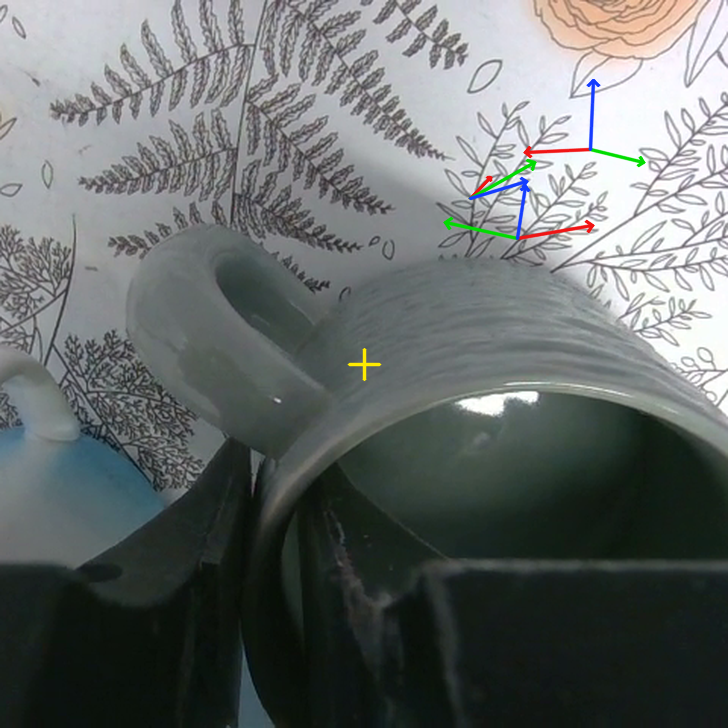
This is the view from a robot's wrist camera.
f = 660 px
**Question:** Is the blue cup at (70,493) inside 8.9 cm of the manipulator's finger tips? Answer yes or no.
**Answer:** Yes.

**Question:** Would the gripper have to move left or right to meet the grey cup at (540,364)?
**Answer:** It's right for the grey cup at (540,364).

